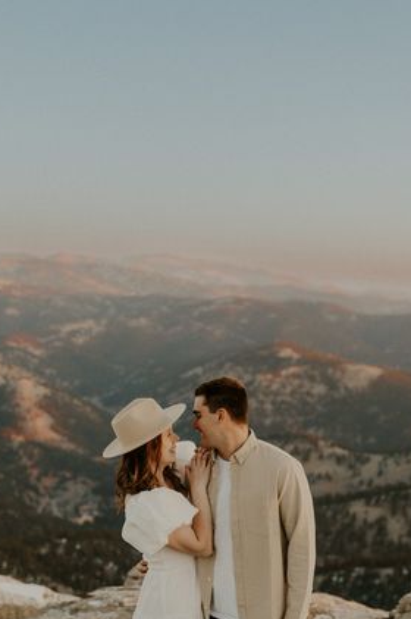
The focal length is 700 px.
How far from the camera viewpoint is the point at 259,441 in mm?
6773

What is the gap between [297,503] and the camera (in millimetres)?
6559

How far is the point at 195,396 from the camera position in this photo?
6583 millimetres

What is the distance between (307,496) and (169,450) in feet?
4.72

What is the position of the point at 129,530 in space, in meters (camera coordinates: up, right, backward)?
(-2.19, -0.75, -6.68)

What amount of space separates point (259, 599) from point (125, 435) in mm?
2029

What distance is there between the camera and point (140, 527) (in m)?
6.54

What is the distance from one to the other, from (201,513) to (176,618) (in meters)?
1.10

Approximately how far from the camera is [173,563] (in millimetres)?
6744

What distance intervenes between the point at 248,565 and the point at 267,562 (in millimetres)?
186

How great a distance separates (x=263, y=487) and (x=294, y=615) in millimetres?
1262

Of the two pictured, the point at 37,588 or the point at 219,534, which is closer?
the point at 219,534

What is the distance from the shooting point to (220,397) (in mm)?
6607

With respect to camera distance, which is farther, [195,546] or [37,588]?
[37,588]

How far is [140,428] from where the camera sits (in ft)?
21.7

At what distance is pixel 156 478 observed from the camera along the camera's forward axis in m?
6.75

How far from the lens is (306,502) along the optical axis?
659cm

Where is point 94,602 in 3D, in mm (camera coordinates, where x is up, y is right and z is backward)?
(-10451, -3954, -23768)

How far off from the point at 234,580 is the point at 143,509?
116cm

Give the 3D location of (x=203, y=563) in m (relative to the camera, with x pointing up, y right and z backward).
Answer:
(-2.57, -0.02, -6.77)

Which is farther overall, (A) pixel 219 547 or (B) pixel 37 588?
(B) pixel 37 588
